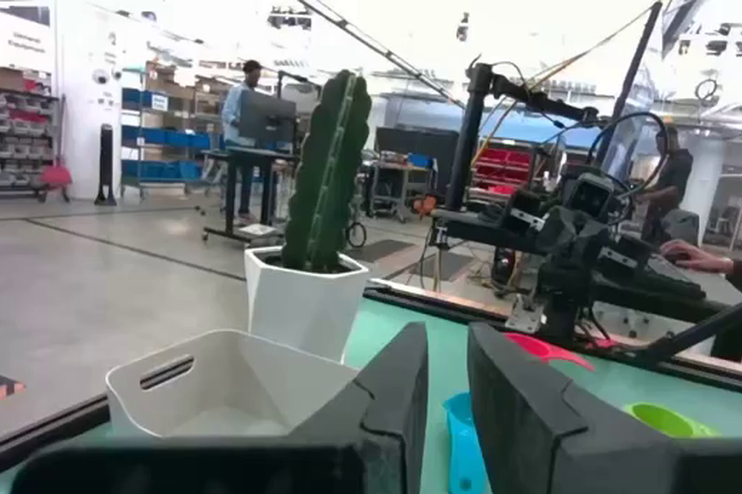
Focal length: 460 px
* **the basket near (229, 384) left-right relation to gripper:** Left.
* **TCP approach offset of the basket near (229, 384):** 289 millimetres.
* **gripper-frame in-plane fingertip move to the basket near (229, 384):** 187 millimetres left / 214 millimetres down.
